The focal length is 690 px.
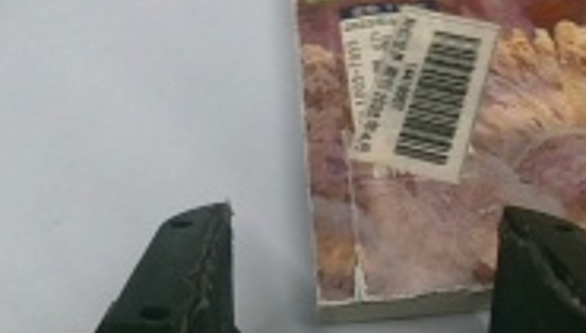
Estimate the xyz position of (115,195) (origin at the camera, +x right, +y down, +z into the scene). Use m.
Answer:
(-0.033, 0.005, 0.128)

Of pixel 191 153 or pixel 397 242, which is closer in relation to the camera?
pixel 397 242

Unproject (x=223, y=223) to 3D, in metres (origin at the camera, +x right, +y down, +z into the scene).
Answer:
(-0.009, 0.008, 0.092)

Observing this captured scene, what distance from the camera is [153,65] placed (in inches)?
5.78

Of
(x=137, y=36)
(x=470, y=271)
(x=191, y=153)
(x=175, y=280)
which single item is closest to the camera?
(x=175, y=280)

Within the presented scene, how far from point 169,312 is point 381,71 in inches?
3.06

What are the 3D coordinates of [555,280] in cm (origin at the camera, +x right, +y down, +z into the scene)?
(2.9, 1.3, 7.5)

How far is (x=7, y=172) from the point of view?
0.132 meters

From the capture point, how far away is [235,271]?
0.380 ft

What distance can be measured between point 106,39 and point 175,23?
1.5cm

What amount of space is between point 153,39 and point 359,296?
0.077 m

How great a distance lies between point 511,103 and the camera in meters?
0.126

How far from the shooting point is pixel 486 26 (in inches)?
5.45

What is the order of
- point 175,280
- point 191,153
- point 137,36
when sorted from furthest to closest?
1. point 137,36
2. point 191,153
3. point 175,280

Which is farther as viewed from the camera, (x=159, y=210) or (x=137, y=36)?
(x=137, y=36)

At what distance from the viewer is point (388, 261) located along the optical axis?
108 millimetres

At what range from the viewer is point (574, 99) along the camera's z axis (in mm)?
126

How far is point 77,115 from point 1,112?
0.63 inches

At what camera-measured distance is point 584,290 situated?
2.77 inches

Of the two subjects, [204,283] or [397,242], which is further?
[397,242]

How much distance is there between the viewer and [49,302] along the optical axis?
0.115 meters
